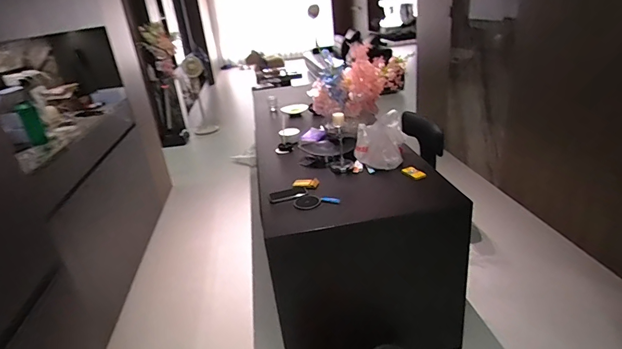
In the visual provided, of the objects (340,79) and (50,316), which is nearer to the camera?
(50,316)

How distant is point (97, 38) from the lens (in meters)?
2.253

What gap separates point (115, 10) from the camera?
2406 millimetres

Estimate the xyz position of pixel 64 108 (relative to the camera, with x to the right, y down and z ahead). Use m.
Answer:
(-1.305, -0.351, 2.048)

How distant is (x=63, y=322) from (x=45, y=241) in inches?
13.30

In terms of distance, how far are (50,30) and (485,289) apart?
2.639 metres

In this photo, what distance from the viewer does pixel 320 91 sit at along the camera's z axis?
180.1cm

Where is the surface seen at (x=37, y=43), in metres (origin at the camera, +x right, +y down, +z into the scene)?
(-1.489, -0.715, 2.109)

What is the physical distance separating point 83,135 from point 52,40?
27.93 inches

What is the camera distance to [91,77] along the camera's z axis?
7.517 ft

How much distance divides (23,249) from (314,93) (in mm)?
1252

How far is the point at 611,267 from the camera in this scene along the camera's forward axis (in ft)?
6.692

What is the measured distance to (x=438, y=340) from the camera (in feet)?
5.300

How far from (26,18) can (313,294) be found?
201.6 cm

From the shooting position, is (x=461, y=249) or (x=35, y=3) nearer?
(x=461, y=249)

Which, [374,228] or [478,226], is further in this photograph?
[478,226]

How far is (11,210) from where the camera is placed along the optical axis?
1043mm

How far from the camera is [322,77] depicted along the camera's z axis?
1.777 metres

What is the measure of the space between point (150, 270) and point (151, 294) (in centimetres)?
23.5

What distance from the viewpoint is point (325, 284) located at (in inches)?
63.84

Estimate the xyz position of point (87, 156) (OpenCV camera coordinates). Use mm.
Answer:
(-1098, -91, 1898)

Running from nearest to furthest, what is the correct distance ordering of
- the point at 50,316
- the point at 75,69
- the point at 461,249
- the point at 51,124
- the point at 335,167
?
the point at 50,316 → the point at 461,249 → the point at 335,167 → the point at 51,124 → the point at 75,69

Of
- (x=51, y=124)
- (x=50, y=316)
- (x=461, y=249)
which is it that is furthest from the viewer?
(x=51, y=124)
